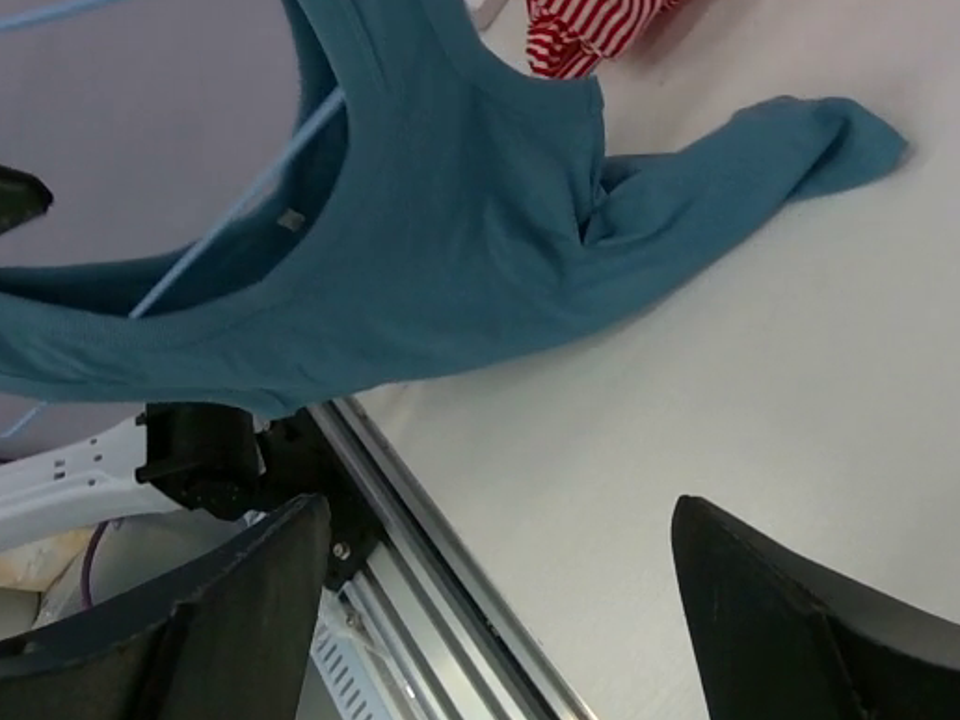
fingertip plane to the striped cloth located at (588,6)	43.1 cm
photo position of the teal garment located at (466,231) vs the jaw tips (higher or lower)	higher
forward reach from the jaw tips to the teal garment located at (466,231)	25.3 cm
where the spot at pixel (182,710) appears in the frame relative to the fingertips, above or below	below
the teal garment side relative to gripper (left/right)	left
